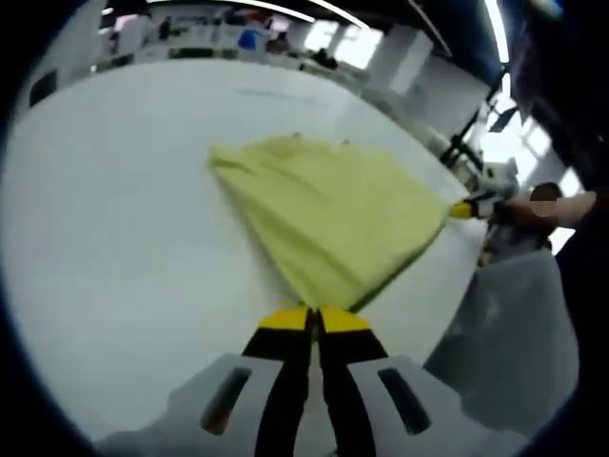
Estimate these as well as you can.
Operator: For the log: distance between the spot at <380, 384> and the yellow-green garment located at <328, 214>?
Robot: About 15.7 centimetres.
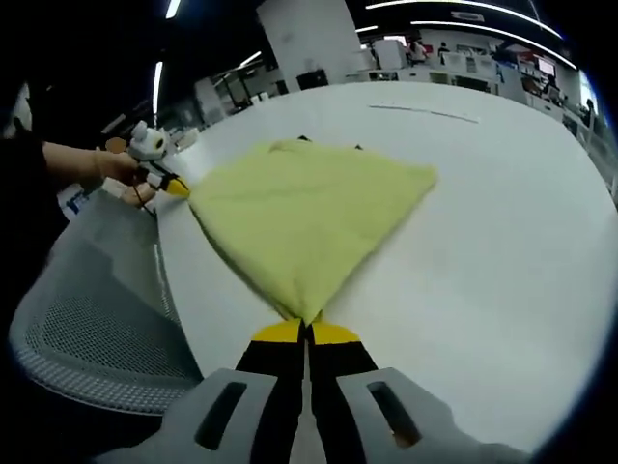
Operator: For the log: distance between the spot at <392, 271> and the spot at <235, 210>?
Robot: About 19.1 centimetres.
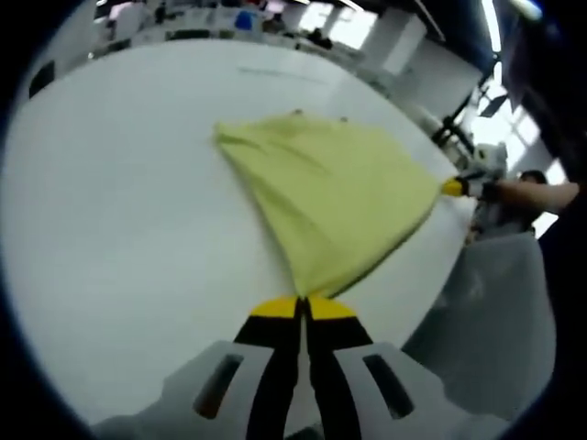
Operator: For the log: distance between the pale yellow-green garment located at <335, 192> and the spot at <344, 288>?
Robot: About 9.4 centimetres.
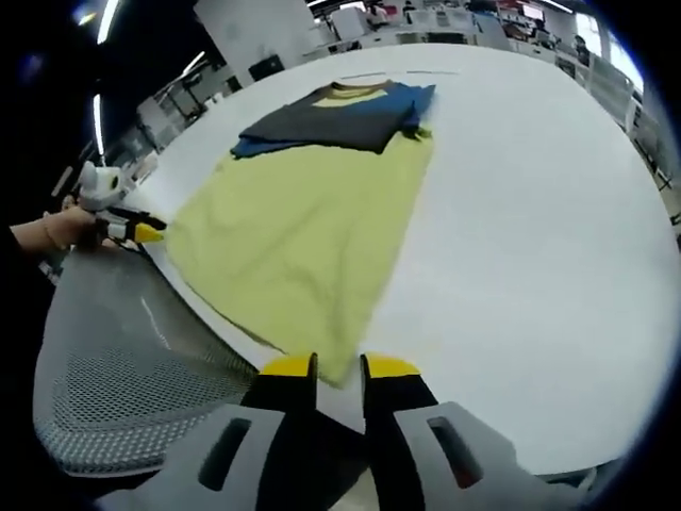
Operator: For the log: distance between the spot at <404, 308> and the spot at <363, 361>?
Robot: About 4.4 centimetres.
